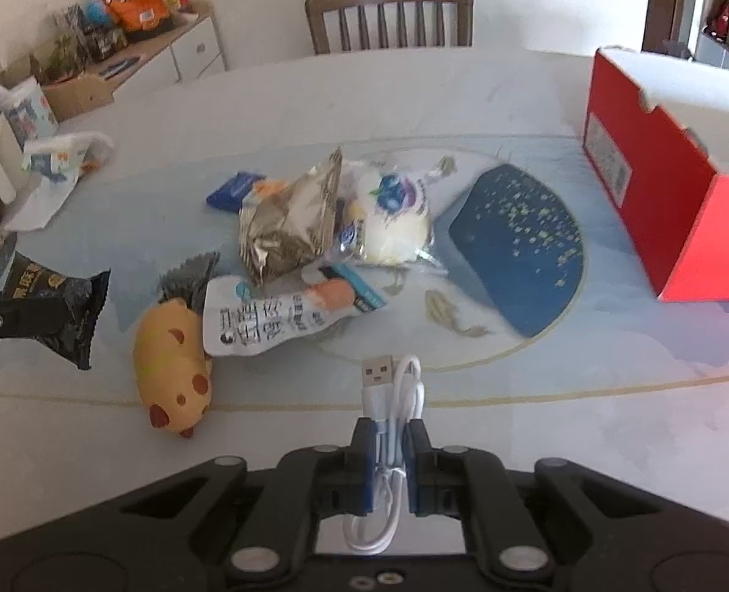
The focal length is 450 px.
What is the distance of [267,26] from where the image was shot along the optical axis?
3.850 ft

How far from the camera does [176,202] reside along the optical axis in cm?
42.1

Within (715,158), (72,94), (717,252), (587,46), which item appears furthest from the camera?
(587,46)

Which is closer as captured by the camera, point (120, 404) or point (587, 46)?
point (120, 404)

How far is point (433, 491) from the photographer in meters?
0.09

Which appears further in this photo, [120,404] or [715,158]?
[715,158]

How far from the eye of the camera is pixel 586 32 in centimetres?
109.5

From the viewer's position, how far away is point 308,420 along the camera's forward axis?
0.816 ft

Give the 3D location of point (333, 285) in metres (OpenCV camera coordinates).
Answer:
(-0.021, -0.007, 0.299)

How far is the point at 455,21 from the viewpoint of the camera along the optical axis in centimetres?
107.6

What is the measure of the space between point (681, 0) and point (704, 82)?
301.8 cm

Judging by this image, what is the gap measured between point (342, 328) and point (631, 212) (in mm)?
239

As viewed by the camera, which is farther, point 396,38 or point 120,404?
point 396,38

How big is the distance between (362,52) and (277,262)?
494 millimetres

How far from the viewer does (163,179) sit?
1.513 ft

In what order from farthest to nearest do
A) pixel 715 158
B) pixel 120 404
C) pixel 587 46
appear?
pixel 587 46 > pixel 715 158 > pixel 120 404

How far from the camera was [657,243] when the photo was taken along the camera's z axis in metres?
0.27

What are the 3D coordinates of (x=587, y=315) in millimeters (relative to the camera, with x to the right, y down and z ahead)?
(144, 12, 271)

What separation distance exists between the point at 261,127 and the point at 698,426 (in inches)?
20.25

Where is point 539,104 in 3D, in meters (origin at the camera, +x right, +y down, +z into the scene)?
(0.203, -0.231, 0.477)

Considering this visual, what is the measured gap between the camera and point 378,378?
5.98 inches

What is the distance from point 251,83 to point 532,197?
1.533ft

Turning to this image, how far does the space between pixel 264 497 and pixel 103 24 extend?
1.38 meters
